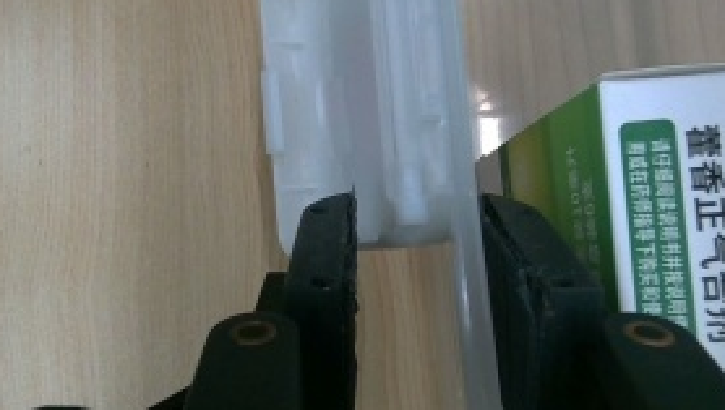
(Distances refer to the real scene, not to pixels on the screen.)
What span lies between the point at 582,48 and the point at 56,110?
17.4 cm

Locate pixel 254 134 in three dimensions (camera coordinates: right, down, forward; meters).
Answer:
(-0.035, -0.023, 0.184)

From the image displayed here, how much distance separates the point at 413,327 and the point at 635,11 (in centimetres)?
12.7

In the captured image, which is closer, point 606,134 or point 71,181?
point 606,134

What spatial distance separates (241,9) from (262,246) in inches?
3.10

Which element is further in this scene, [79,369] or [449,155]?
[79,369]

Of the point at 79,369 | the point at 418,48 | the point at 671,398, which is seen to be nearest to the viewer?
the point at 671,398

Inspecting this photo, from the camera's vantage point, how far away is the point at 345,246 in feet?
0.279

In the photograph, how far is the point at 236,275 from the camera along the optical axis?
0.594ft

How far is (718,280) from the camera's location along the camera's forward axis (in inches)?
3.39

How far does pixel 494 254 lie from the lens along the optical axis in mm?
84

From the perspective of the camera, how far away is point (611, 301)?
0.088 meters

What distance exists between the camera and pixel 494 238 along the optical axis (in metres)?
0.084

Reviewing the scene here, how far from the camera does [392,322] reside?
18.0 cm

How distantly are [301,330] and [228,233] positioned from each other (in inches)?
4.46

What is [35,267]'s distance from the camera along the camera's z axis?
0.595 ft

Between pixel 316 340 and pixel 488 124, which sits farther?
pixel 488 124

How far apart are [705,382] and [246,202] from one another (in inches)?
5.71

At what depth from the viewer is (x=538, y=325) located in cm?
7.1

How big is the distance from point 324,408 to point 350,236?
2.7 cm

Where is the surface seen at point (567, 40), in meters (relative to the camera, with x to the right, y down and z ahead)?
(0.067, -0.054, 0.186)

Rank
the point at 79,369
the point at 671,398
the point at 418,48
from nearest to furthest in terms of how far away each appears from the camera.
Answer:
the point at 671,398, the point at 418,48, the point at 79,369

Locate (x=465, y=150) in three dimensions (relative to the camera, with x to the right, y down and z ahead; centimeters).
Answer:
(1.3, -0.7, 7.3)
